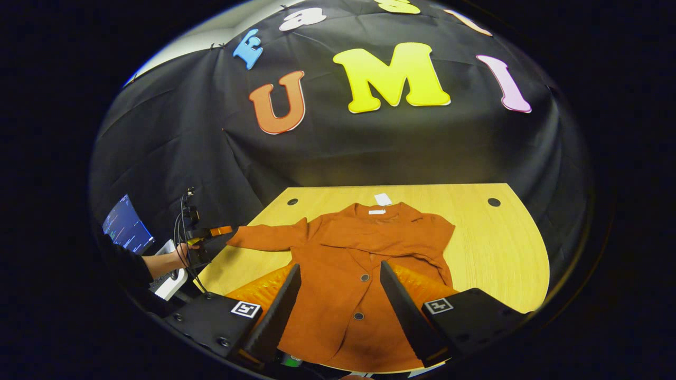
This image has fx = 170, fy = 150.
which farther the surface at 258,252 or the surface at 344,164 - the surface at 344,164
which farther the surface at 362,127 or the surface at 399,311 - the surface at 362,127
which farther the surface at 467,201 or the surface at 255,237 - the surface at 255,237
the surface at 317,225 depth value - 578 mm
